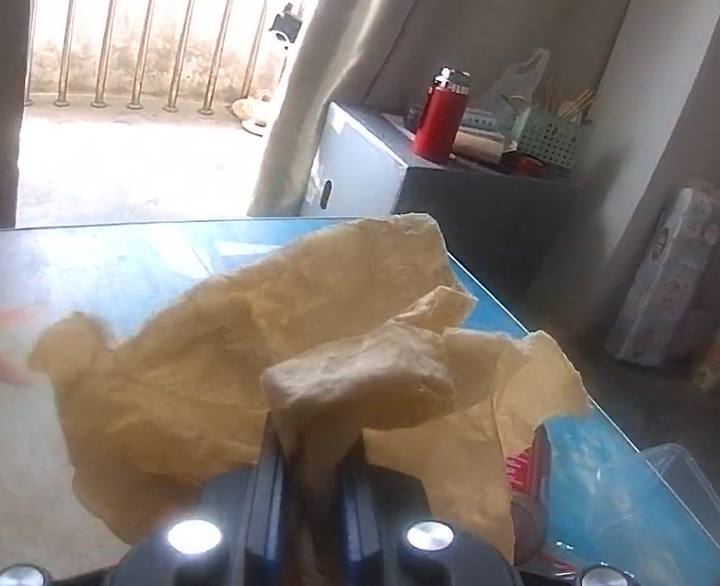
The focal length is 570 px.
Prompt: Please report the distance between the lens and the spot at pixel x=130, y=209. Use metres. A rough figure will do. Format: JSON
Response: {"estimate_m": 1.4}

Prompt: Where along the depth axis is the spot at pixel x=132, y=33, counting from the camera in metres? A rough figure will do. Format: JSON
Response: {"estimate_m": 1.9}

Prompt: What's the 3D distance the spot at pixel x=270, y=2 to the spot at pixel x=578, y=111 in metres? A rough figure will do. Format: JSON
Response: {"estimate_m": 1.3}

